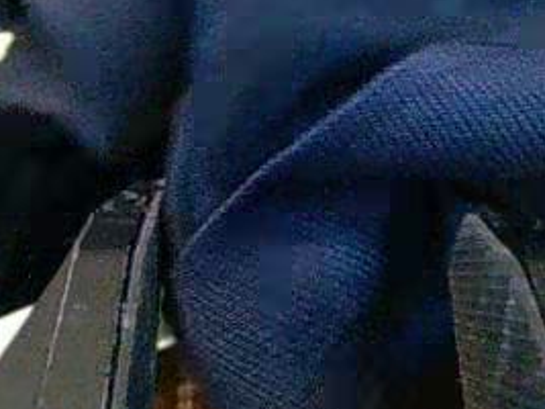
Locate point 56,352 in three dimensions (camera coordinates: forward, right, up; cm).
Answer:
(7.7, -2.0, -1.4)

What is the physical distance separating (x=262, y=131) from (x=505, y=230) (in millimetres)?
32

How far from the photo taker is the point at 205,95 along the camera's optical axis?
0.104 m

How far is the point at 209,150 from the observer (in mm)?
105

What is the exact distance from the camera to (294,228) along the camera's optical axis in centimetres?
10.0

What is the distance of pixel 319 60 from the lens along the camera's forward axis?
0.104m

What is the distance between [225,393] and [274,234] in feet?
0.069

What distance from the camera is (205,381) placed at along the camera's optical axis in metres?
0.106

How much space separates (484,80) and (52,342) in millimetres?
54

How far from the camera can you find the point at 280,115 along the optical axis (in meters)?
0.105

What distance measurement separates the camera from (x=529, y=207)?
10.6cm

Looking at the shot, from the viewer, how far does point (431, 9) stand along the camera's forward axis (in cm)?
11.4

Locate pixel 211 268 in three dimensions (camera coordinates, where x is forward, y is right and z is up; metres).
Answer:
(0.101, -0.008, -0.007)

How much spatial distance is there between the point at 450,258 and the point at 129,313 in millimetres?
39
